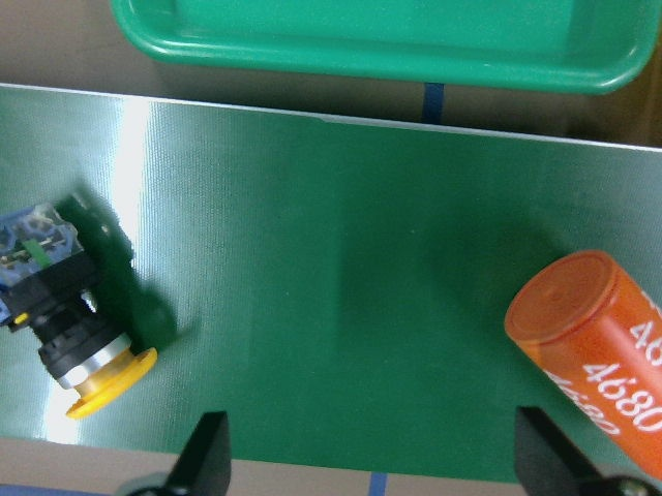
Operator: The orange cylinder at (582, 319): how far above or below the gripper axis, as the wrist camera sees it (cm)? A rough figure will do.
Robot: Up by 4 cm.
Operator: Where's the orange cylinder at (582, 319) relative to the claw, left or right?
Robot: Right.
